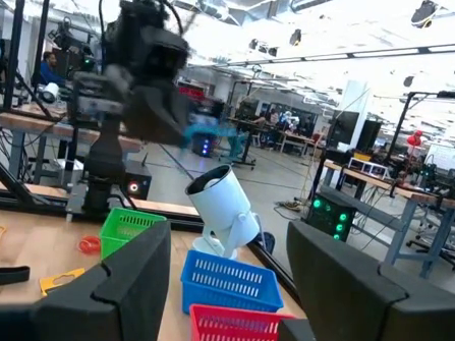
Question: sideways and vertical correction to aim the gripper at the red basket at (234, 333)?
(A) 1.2 in left, 11.3 in up (B) 1.2 in right, 11.3 in down (C) 1.2 in right, 11.3 in up (D) 1.2 in left, 11.3 in down
Answer: B

Question: What's the along-axis gap between the gripper tips and the red basket?
(A) 2.0 in (B) 4.3 in (C) 9.4 in (D) 20.7 in
Answer: C

